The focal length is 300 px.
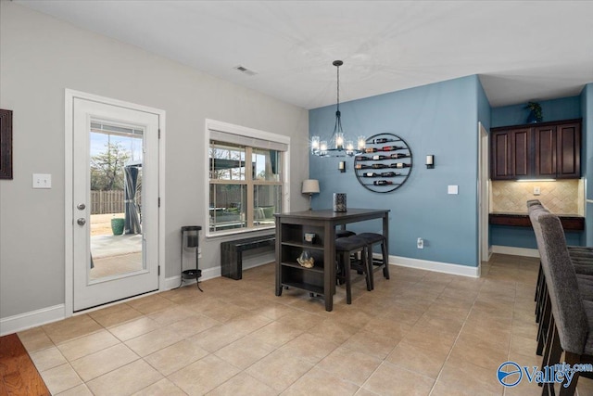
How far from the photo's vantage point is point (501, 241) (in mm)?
5812

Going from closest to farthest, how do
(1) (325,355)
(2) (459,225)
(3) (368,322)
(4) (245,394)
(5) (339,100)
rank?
(4) (245,394) → (1) (325,355) → (3) (368,322) → (2) (459,225) → (5) (339,100)

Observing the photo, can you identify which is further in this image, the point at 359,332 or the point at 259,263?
the point at 259,263

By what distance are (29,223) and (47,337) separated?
994 millimetres

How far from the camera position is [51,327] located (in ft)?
8.75

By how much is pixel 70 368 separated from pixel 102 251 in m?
1.33

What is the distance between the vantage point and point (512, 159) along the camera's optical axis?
17.6 ft

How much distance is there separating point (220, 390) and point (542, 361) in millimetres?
2129

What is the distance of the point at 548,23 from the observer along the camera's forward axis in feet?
9.52

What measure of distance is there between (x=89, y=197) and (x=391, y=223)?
164 inches

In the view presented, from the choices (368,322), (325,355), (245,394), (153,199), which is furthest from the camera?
(153,199)

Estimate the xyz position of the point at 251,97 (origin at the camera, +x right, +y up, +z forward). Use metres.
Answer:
(-0.71, 1.59, 4.79)

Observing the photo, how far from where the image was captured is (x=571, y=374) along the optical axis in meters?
1.37

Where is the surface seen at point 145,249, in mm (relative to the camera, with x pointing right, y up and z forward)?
(-1766, -605, 3512)

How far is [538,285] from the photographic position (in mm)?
3035

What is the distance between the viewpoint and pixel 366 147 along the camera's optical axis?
17.1 feet

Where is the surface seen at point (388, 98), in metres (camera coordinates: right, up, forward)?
(1.53, 1.64, 5.00)

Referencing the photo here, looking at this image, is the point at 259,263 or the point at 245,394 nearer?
the point at 245,394

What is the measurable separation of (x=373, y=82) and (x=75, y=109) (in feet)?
12.2

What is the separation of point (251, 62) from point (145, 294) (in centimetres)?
308

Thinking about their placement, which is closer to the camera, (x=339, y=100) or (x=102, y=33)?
(x=102, y=33)

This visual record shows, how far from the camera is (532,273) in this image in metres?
4.41

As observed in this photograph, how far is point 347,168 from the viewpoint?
5516 mm
